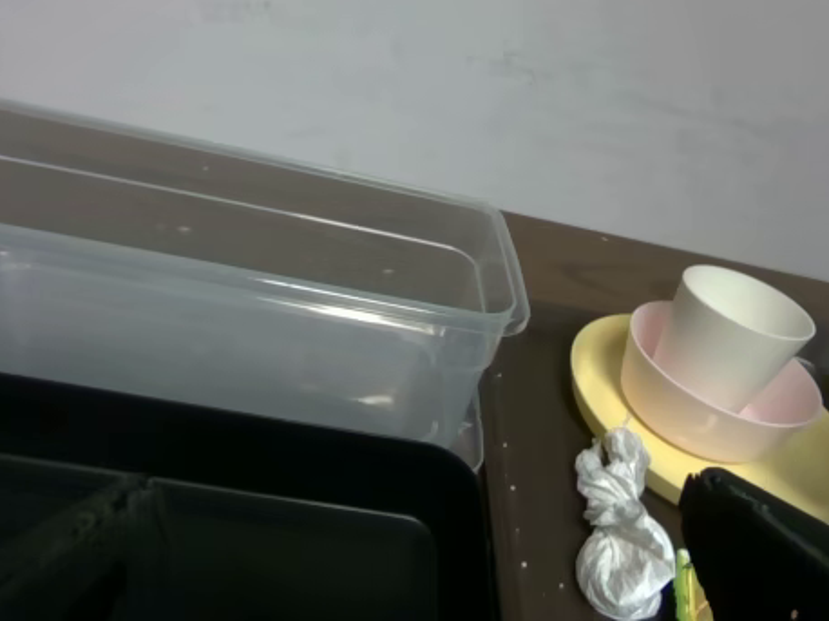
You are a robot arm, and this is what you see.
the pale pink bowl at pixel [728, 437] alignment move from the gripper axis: 176 mm right, 148 mm down
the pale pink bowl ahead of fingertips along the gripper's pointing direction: 196 mm
